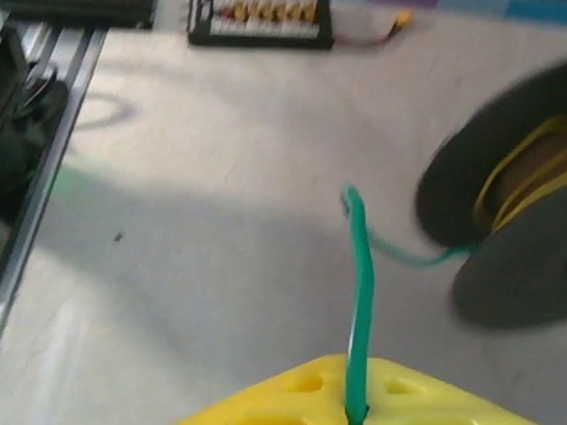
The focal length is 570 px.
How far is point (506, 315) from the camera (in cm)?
34.0
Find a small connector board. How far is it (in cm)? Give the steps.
Pixel: (225, 16)
Edge pixels: (188, 16), (330, 21)
Span in the image = √((330 − 188)² + (21 − 16)²) = 142 px
Physical span ≈ 14.0 cm
Distance from the camera = focal length × physical span ÷ span in the image = 570 × 14.0 ÷ 142 = 56.2 cm
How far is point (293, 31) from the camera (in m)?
0.564
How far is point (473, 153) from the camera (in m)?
0.321
